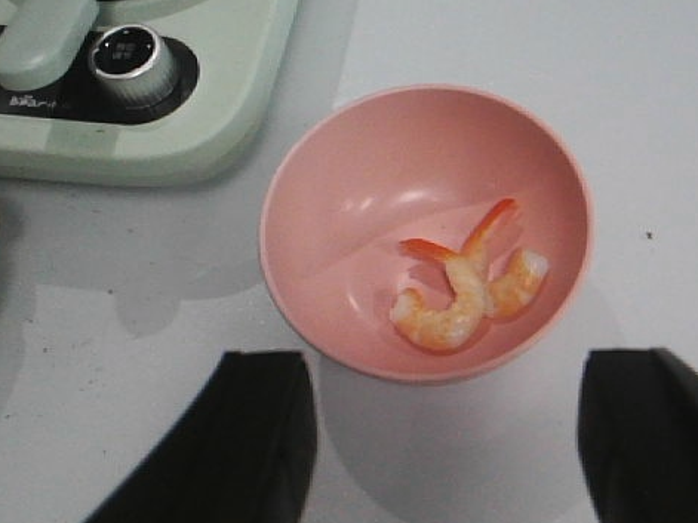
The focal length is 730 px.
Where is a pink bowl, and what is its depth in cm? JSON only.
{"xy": [412, 162], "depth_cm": 34.5}
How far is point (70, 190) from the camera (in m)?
0.38
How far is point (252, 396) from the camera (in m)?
0.10
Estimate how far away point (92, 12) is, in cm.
31.7
